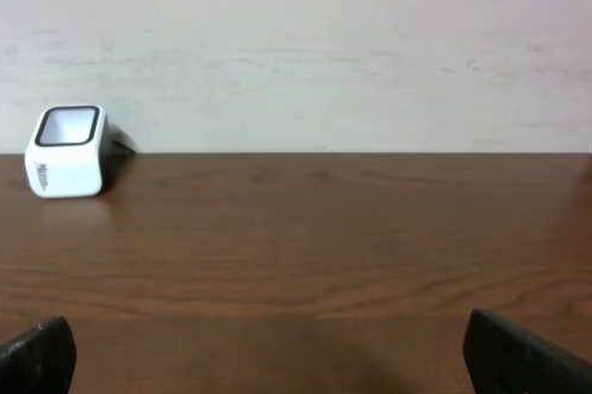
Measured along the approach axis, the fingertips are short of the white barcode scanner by 37.4 centimeters.
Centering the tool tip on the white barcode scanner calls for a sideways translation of 23.7 centimeters to the left.
